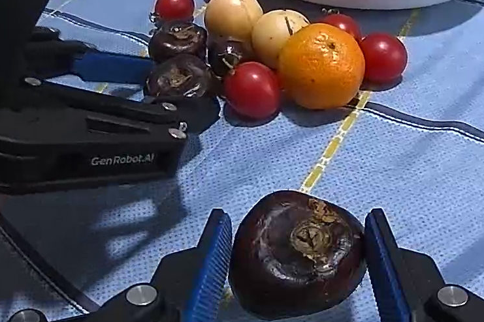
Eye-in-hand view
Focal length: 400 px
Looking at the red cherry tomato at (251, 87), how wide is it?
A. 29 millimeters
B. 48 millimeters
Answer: A. 29 millimeters
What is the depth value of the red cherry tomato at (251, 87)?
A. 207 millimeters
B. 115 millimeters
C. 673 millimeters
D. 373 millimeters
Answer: A. 207 millimeters
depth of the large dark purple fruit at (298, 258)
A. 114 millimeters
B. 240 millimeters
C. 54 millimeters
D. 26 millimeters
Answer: A. 114 millimeters
